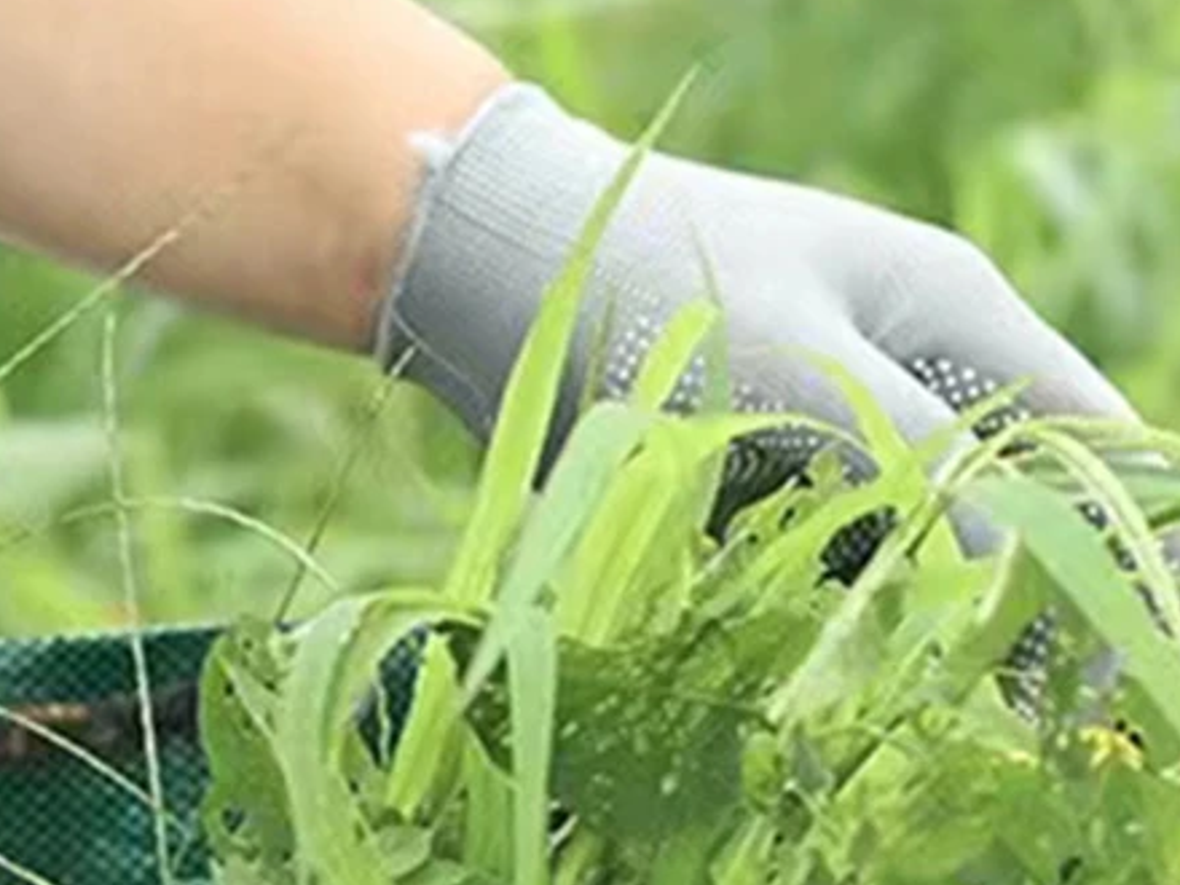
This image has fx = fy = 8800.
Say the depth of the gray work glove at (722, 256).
about 2.1 m

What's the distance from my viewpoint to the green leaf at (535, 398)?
about 1.8 m

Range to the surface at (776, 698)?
about 1.7 m

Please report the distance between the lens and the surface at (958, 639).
about 1.7 m

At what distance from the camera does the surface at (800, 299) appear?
about 2.0 m

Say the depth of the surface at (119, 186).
about 2.1 m

